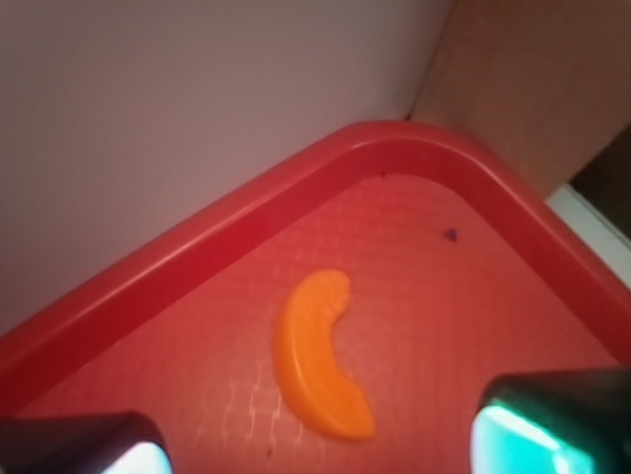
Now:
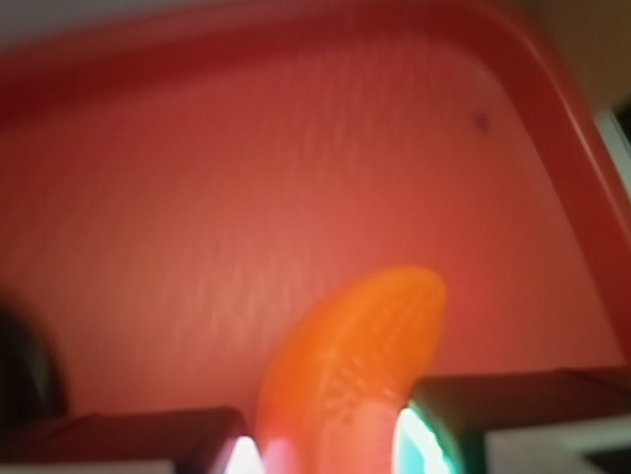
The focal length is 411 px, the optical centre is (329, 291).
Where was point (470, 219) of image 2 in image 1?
[469, 324]
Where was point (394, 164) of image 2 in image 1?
[389, 299]
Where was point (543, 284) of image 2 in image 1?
[551, 360]
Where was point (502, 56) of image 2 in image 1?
[452, 173]
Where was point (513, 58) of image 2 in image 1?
[462, 173]
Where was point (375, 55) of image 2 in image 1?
[341, 207]
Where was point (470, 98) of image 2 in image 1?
[434, 215]
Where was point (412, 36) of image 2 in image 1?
[368, 180]
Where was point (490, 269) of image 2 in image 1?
[501, 364]
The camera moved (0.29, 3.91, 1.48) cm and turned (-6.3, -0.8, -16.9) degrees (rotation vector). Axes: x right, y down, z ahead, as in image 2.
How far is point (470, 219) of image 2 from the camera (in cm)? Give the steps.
Match in image 1: (469, 324)
Lens distortion: small
With the camera's turn undone = (469, 324) rotated by (6.3, 0.8, 16.9) degrees = (465, 319)
Parallax in y = 319 − 219 = 100 px
Pixels from centre = 319 − 291 = 28 px
Depth = (focal length × move down − pixels from centre × move ahead) ÷ parallax = (411 × 3.91 − 28 × 1.48) ÷ 100 = (1607.01 − 41.44) ÷ 100 = 1565.57 ÷ 100 = 15.7 cm
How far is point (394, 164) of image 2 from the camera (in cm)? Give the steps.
Match in image 1: (389, 299)
Lens distortion: small
With the camera's turn undone = (389, 299) rotated by (6.3, 0.8, 16.9) degrees = (397, 272)
Parallax in y = 272 − 164 = 108 px
Pixels from centre = 272 − 291 = -19 px
Depth = (focal length × move down − pixels from centre × move ahead) ÷ parallax = (411 × 3.91 − (-19) × 1.48) ÷ 108 = (1607.01 − (-28.12)) ÷ 108 = 1635.13 ÷ 108 = 15.1 cm
